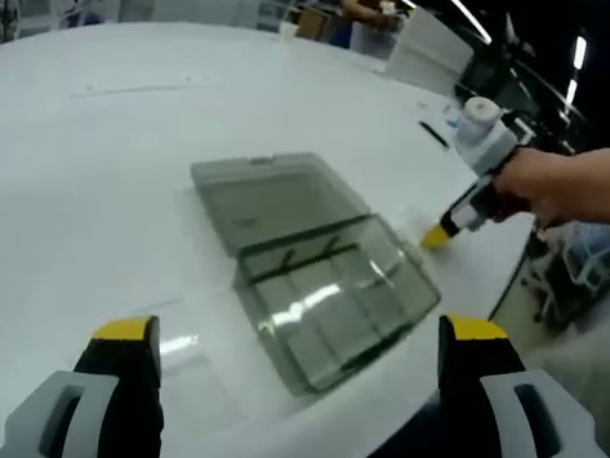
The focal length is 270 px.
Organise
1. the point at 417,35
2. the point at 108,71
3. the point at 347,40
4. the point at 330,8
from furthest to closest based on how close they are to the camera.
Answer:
the point at 330,8 → the point at 347,40 → the point at 417,35 → the point at 108,71

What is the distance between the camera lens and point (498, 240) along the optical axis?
463 mm

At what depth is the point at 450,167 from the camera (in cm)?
59.2

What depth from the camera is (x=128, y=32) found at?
0.541 metres

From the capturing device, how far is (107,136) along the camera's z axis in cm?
27.7

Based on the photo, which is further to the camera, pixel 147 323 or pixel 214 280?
pixel 214 280

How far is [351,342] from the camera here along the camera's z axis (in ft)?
0.767

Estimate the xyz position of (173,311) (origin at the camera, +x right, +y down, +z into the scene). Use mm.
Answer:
(-104, 69, 196)

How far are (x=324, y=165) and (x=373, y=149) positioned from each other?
195 mm

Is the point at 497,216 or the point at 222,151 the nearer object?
the point at 497,216

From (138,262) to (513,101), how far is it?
4955 millimetres

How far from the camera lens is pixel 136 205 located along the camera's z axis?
23.9 cm

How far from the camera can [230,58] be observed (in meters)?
0.571

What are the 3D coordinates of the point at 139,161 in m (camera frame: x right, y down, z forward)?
(-0.195, -0.075, 0.275)

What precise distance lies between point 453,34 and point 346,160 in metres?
1.288

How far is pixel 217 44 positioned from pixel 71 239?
2.312ft

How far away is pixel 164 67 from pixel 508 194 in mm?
632

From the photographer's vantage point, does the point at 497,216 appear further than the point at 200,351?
Yes

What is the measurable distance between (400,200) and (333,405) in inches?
12.39

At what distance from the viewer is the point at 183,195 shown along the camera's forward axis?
27.0cm

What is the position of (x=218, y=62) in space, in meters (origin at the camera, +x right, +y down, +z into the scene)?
(-0.203, -0.387, 0.535)

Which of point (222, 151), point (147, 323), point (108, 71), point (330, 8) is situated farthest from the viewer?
point (330, 8)

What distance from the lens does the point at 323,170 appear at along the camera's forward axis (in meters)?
0.339
